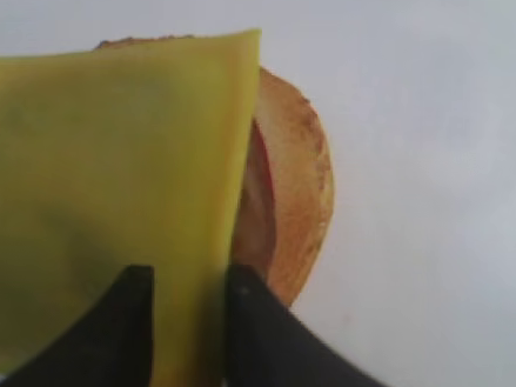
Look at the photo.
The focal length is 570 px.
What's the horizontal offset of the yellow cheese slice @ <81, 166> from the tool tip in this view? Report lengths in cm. Left by 2.5 cm.
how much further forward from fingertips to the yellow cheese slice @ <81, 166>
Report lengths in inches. 0.8 in.
